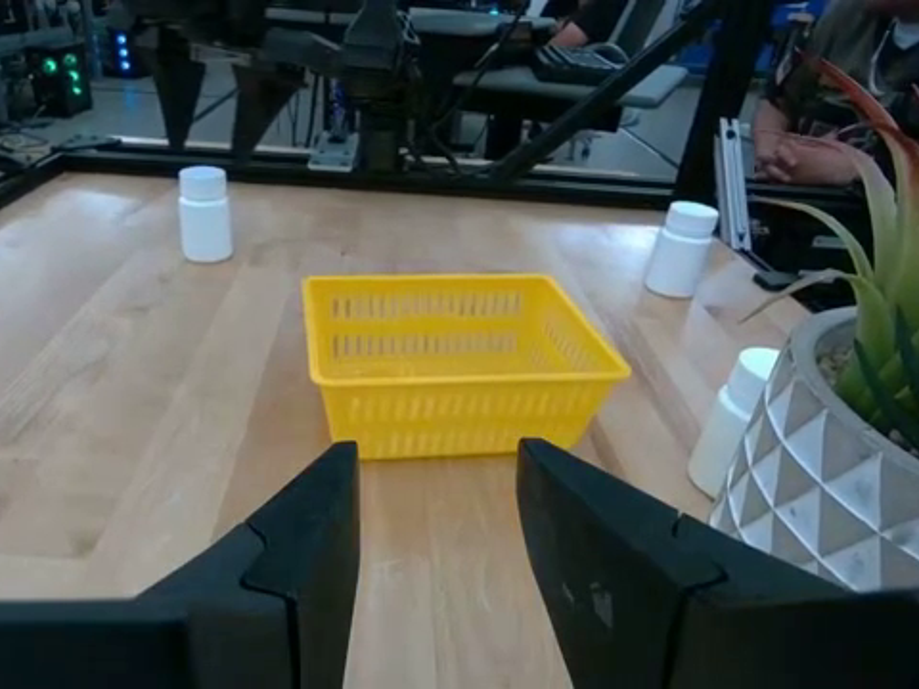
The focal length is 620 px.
the basket @ (468, 383) offset from gripper (L/R) ... 3 centimetres right.
the plant pot @ (833, 500) offset from gripper (L/R) ... 10 centimetres right.
the bottle @ (203, 180) offset from gripper (L/R) ... 15 centimetres left.
the plant pot @ (833, 500) offset above or below gripper aim (wrist camera) ... 3 centimetres down.
